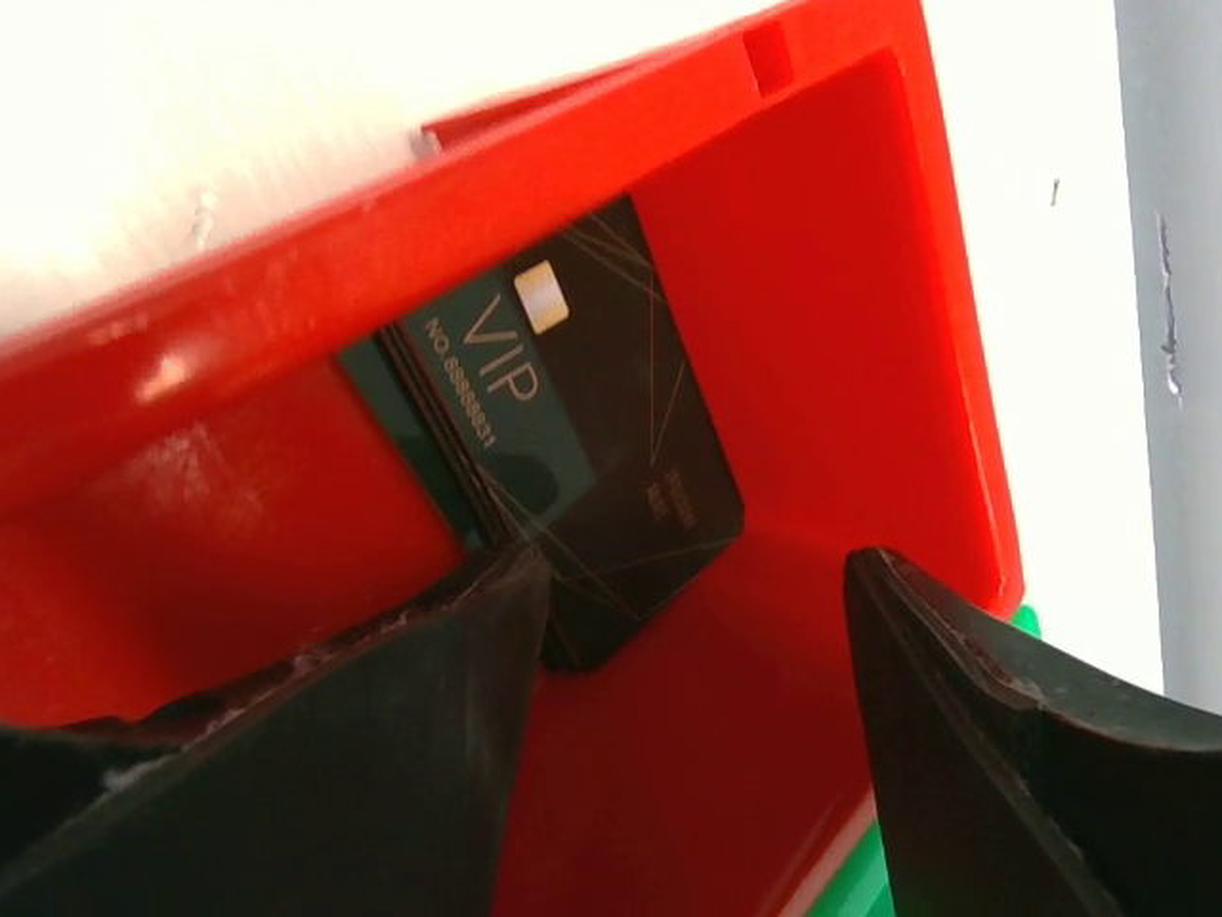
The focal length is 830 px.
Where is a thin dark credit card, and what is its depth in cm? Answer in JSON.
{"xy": [526, 383], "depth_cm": 15.4}
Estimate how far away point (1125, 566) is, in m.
0.434
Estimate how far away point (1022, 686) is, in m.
0.078
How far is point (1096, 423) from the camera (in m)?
0.381
